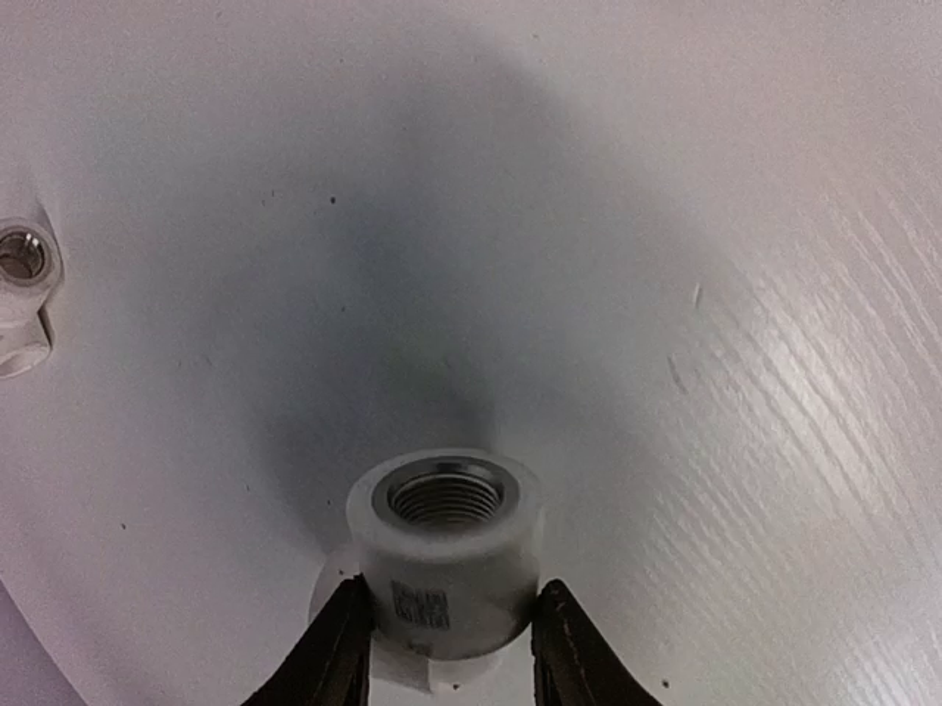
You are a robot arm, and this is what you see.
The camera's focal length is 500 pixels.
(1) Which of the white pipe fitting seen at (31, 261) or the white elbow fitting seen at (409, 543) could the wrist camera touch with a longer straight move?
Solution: the white pipe fitting
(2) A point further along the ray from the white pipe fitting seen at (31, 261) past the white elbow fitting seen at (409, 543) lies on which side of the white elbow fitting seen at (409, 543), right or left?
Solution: right
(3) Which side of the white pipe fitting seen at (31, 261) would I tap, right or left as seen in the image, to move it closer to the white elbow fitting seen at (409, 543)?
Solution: left
